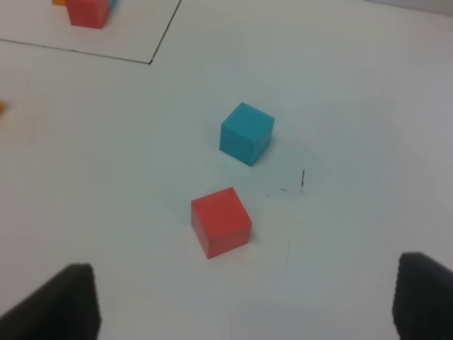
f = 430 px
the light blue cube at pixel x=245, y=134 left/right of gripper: right
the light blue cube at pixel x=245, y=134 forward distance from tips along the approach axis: 294 millimetres
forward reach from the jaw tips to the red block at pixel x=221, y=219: 213 millimetres
